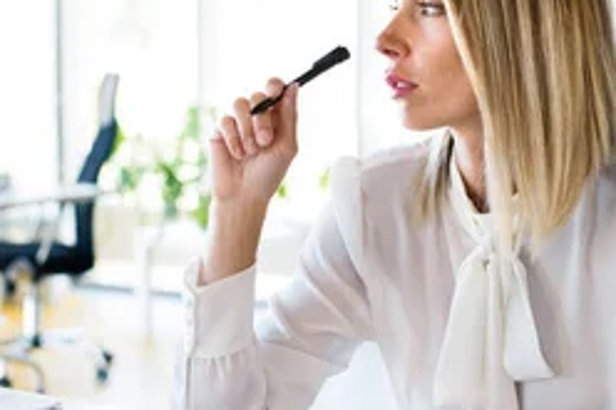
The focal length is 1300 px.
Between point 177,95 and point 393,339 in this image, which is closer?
point 393,339

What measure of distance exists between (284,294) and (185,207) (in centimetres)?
533

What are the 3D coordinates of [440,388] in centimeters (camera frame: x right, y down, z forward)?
(14, 19, 132)

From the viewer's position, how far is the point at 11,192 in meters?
5.06

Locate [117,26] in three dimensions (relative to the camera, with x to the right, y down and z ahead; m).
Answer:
(-1.05, -0.99, 7.28)

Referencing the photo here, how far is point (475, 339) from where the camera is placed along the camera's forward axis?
1.31 metres

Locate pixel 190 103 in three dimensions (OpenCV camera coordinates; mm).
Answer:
(-626, -545, 7007)

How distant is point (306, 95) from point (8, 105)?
5.56 ft

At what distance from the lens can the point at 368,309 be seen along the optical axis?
1.47m

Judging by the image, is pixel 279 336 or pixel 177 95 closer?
pixel 279 336

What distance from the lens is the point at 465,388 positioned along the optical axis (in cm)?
130

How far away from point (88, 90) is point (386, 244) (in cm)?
610

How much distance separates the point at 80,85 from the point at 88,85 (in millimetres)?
51

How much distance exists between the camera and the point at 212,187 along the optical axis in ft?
4.62

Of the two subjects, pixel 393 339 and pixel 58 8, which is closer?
pixel 393 339

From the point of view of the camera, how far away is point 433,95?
1.37 metres

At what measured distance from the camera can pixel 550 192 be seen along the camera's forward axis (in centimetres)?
131

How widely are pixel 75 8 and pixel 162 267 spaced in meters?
1.53

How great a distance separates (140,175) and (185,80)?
599mm

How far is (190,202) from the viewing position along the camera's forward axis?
6749mm

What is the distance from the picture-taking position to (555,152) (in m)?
1.32
